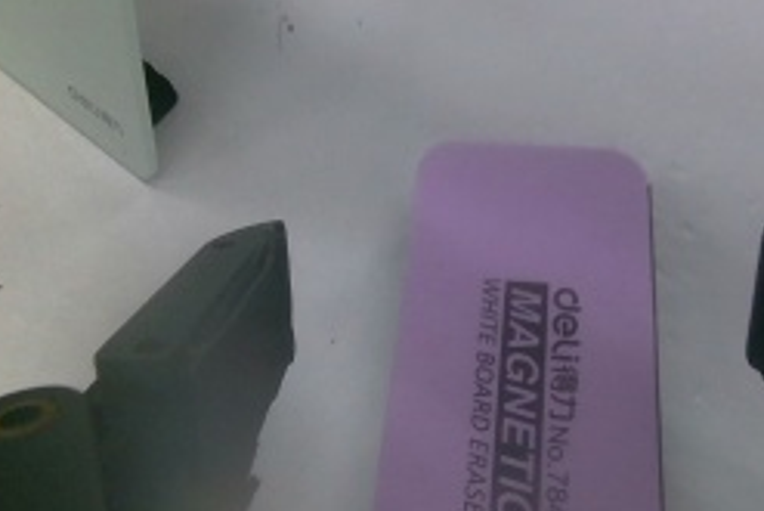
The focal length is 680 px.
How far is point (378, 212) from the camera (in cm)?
17.2
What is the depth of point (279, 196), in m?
0.17
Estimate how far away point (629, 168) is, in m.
0.14
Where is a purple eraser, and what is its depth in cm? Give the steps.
Pixel: (518, 503)
Edges: (394, 368), (654, 368)
Span in pixels = 654 - 394 = 260 px
Physical span ~ 4.8 cm
Depth = focal length * physical span / span in pixels = 680 * 4.8 / 260 = 12.6 cm
